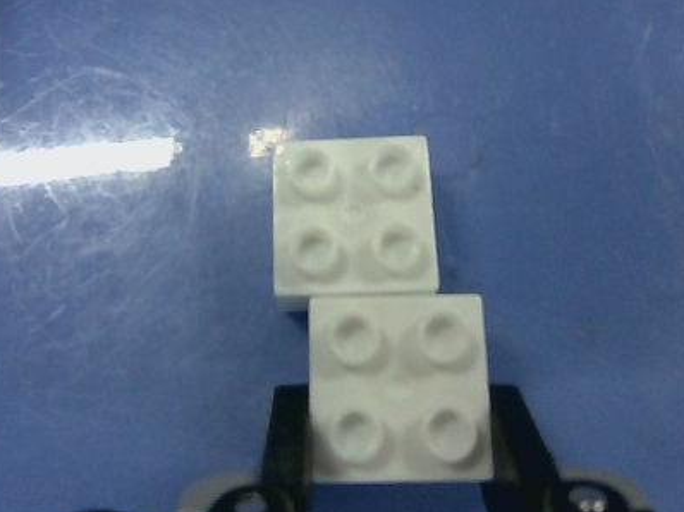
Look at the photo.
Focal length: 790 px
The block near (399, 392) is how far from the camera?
14.2cm
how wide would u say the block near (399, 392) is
3.2cm
